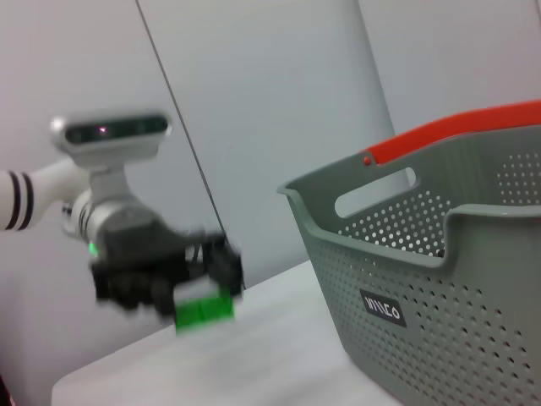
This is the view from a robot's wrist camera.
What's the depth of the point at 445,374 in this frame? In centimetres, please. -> That's 35.8 cm.
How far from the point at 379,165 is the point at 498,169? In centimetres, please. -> Roughly 13.1 cm in a straight line.
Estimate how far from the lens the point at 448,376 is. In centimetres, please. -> Roughly 35.3 cm from the viewpoint.
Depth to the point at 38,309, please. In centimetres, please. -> I'd say 79.1 cm.
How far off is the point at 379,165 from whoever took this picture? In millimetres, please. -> Approximately 597 mm.
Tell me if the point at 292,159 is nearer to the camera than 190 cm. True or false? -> True.
